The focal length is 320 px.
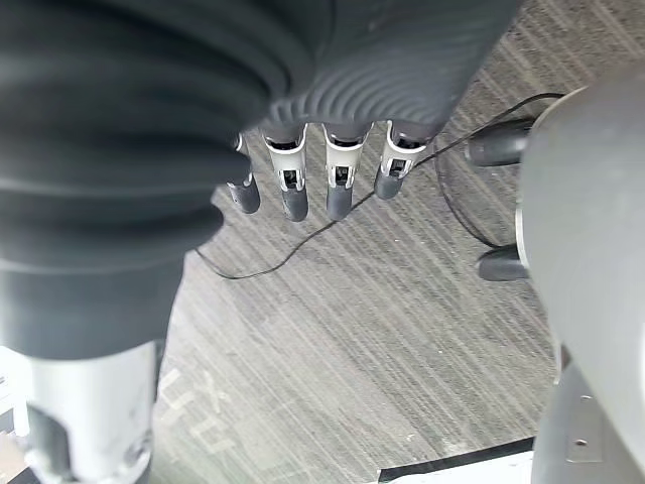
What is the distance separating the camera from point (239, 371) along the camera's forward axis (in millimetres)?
1203

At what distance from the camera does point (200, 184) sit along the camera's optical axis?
0.195ft

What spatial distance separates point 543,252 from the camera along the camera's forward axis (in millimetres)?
120

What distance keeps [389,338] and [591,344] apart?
736mm

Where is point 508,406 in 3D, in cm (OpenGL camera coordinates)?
(45.7, -33.4, -72.1)

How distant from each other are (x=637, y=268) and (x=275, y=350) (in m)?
1.024

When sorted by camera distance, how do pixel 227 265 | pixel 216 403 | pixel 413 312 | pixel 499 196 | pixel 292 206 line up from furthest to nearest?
pixel 216 403
pixel 227 265
pixel 413 312
pixel 499 196
pixel 292 206

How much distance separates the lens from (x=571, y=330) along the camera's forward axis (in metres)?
0.108

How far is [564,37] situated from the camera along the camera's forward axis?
18.51 inches

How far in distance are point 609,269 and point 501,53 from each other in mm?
585

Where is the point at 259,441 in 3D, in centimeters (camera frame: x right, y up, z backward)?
(-20.3, -76.1, -133.2)

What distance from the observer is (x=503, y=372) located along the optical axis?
2.283 ft

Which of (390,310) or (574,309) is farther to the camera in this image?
(390,310)

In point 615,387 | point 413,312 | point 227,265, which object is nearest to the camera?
point 615,387

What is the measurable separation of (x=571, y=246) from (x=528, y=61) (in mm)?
566

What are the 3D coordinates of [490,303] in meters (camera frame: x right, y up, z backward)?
(0.378, -0.089, -0.655)

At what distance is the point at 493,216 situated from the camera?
60.3 centimetres

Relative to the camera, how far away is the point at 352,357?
89.0cm

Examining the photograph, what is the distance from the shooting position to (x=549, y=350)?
634mm

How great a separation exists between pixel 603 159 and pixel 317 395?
1.046 meters

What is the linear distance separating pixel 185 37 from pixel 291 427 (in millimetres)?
1302

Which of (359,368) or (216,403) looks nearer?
(359,368)
